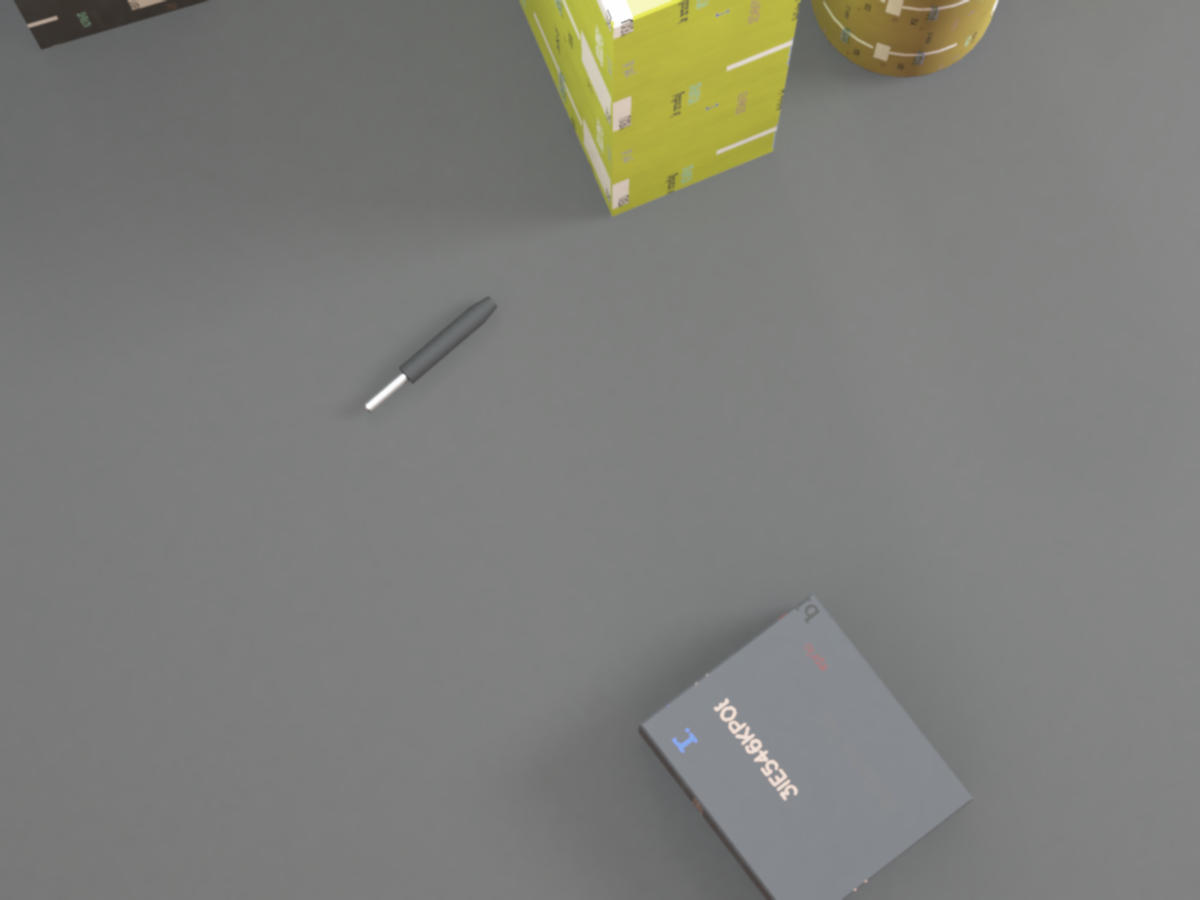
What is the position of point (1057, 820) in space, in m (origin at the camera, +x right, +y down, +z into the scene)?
(0.156, 0.126, 1.167)

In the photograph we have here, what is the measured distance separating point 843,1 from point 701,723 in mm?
248

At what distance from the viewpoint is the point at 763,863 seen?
113.6 centimetres

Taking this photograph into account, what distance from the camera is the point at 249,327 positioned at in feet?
3.928

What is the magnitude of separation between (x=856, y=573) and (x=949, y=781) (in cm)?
8.4

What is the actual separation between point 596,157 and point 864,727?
8.46 inches

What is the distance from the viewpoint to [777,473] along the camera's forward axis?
118.8 cm

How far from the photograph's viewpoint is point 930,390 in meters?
1.193

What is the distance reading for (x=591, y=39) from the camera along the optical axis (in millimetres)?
1049

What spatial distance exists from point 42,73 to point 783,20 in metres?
0.302

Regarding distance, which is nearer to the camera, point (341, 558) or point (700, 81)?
point (700, 81)

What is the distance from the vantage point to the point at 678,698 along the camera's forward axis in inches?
45.10

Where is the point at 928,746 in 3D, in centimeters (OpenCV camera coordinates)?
(11.0, 9.9, 114.3)

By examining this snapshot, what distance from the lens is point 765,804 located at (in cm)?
113.9

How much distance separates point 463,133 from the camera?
1210 mm

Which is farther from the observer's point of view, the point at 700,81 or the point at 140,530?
the point at 140,530
